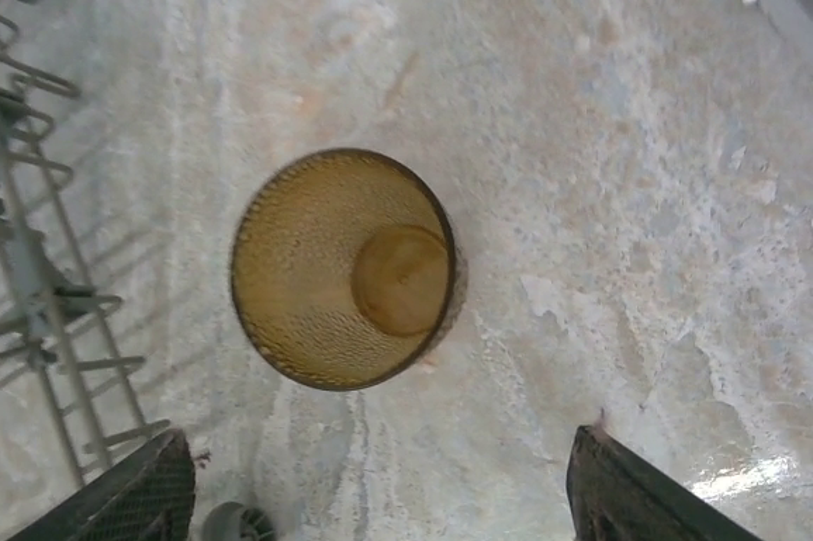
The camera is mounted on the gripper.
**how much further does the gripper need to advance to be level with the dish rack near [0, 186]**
About 13.1 centimetres

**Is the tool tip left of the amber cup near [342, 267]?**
No

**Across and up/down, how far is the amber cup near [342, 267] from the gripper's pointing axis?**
Left by 1.5 centimetres, down by 3.6 centimetres

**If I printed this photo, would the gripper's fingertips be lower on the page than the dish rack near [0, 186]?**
Yes

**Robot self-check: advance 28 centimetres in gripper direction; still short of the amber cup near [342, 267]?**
No

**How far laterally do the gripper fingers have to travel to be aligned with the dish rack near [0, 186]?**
Left by 14.7 centimetres

